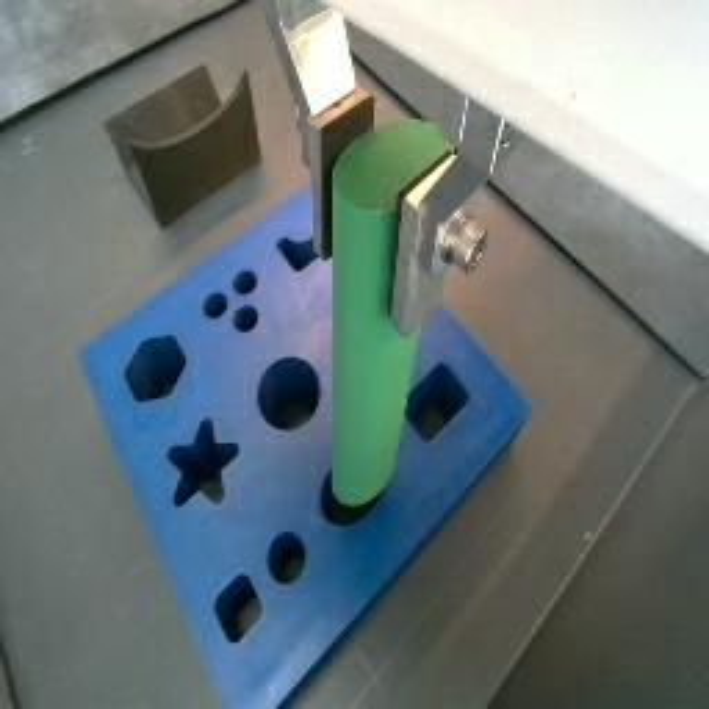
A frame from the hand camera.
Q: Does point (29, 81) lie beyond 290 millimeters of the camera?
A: yes
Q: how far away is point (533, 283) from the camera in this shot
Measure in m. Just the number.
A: 0.396
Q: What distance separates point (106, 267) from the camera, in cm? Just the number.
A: 41.1
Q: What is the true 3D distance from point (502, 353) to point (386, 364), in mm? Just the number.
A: 231
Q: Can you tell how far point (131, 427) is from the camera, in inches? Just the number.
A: 11.4
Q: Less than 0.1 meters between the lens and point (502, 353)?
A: no
